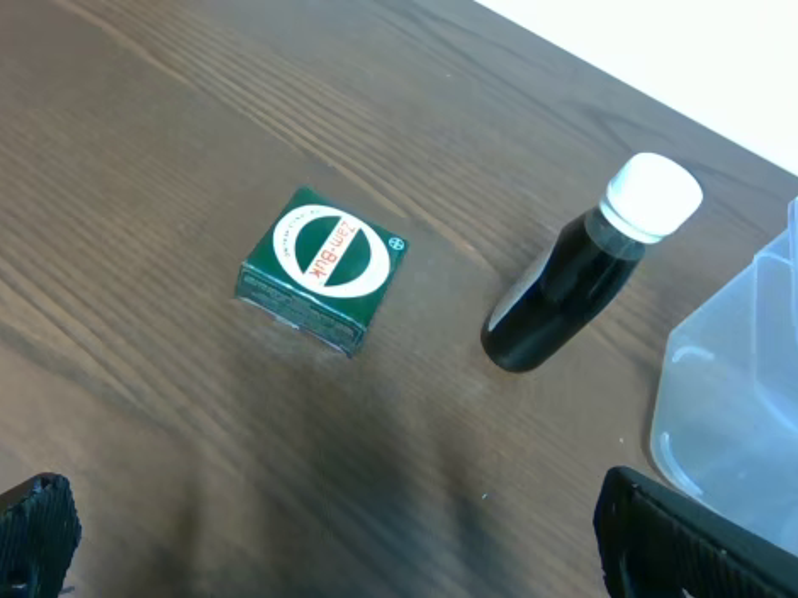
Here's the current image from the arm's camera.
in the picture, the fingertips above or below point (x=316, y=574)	Above
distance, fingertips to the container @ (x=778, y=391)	20.7 centimeters
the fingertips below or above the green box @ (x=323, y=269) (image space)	Below
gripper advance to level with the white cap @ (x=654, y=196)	12.9 centimeters
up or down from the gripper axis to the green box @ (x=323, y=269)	Down
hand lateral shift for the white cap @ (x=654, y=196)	Right 12.2 centimeters
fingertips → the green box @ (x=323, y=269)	16.2 centimeters
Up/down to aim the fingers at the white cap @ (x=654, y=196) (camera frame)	Up
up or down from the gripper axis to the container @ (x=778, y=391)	Down
